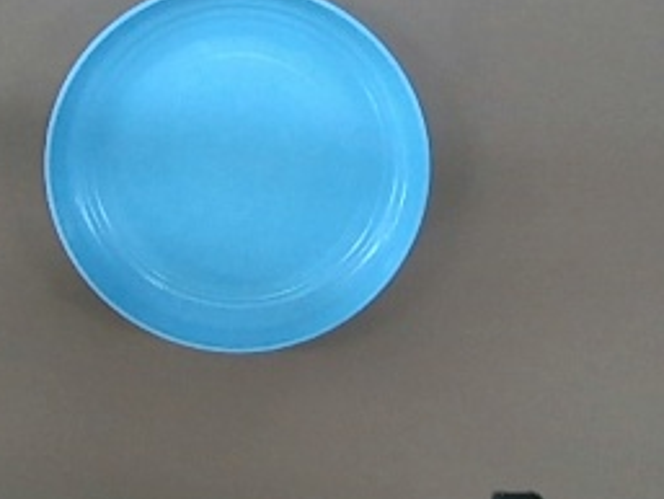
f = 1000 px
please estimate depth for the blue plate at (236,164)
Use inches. 20.8 inches
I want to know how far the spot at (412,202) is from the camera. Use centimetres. 52.8 centimetres
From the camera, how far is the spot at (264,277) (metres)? 0.546 metres
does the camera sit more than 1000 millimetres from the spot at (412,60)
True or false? False
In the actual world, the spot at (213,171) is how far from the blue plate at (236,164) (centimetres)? 1.3 centimetres
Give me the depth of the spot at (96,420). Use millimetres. 568 millimetres
